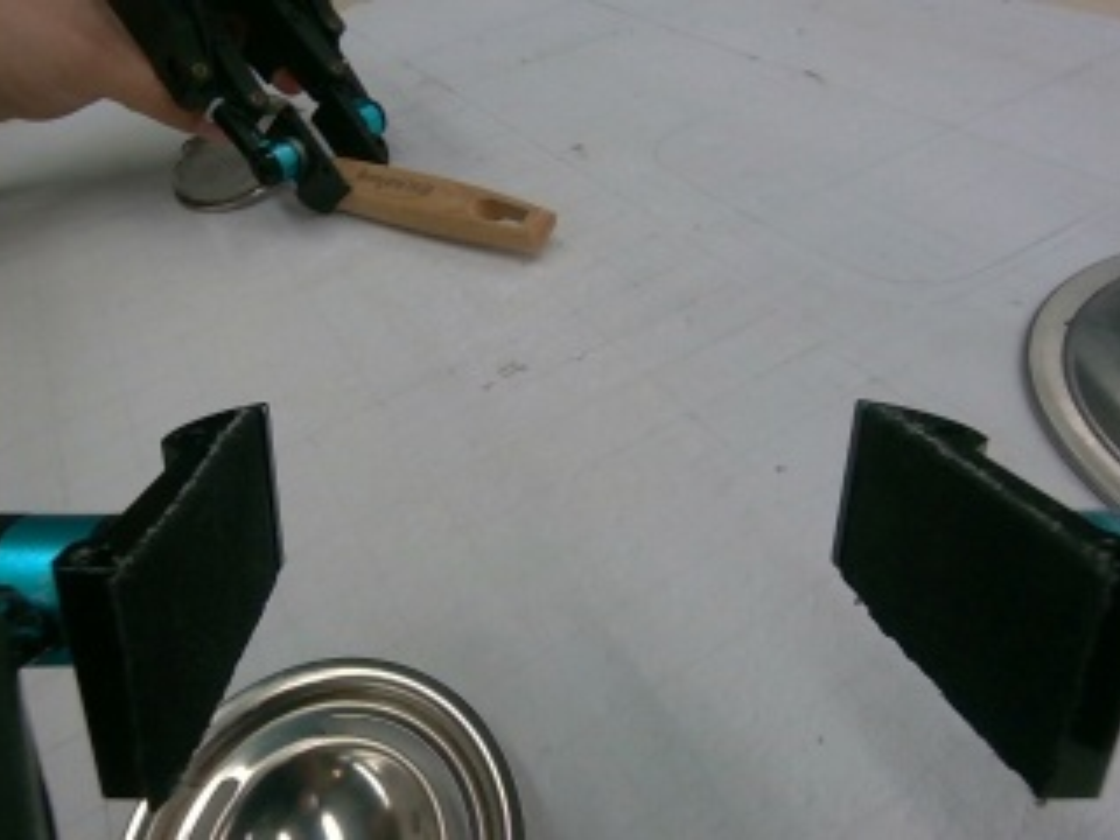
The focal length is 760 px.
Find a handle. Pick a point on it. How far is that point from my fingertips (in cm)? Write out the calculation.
Where the fingertips would meet: pixel (540, 463), depth ≈ 11.2 cm
Handle: pixel (411, 201), depth ≈ 29.6 cm
Forward = object depth - fingertip depth = 29.6 - 11.2 = 18.4 cm
Right of the fingertips ≈ -3.6 cm
Down from the fingertips ≈ -9.1 cm
Total distance = √(forward² + right² + down²) = √(18.4² + (-3.6)² + (-9.1)²) = 20.8 cm
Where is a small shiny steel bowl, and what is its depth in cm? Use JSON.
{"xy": [348, 754], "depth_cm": 14.7}
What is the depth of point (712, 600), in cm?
16.9
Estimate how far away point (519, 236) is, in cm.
27.3
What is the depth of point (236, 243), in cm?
32.1
